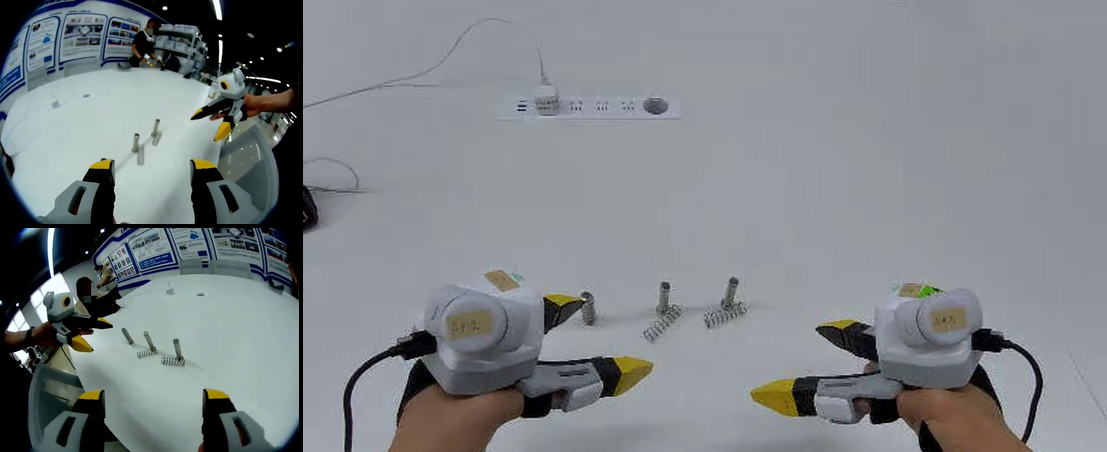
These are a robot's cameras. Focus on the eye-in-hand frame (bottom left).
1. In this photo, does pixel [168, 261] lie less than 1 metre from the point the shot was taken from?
no
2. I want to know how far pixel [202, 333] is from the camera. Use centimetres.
around 26.1 centimetres
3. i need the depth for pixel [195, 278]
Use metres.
around 0.711 metres
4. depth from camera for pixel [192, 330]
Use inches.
around 11.2 inches
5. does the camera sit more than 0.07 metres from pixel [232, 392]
yes
